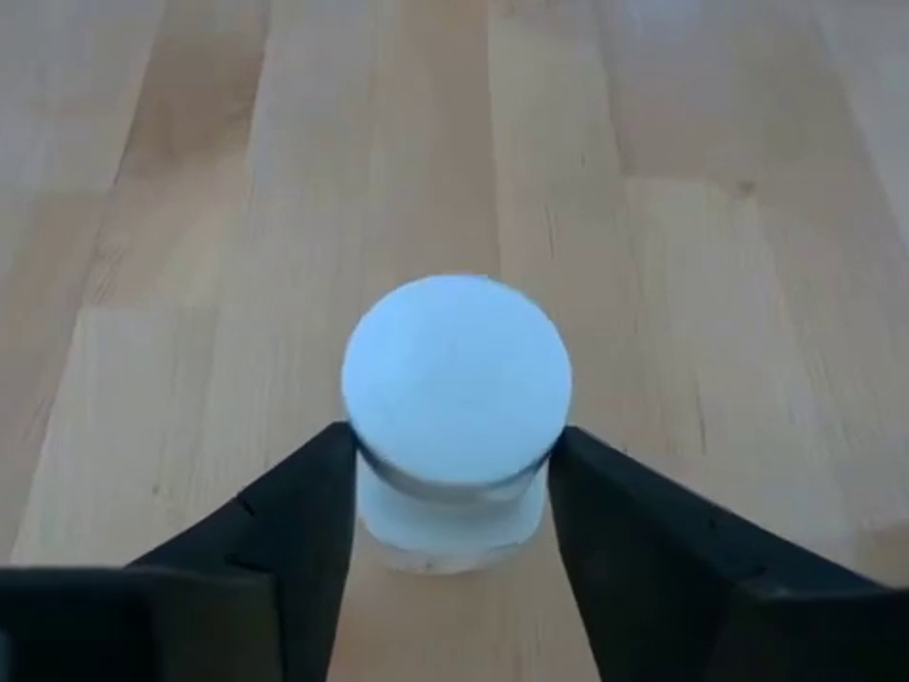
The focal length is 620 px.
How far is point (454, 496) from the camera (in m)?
0.099
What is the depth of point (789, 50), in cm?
25.5
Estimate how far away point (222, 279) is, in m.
0.209
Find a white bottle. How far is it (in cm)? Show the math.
Location: (458, 361)
Opposite edges: (358, 436), (566, 408)
Apparent size = sqrt((566 - 358)^2 + (436 - 408)^2) = 210 px
Actual size: about 3.4 cm
Depth = focal length * actual size / apparent size = 620 * 3.4 / 210 = 10.0 cm
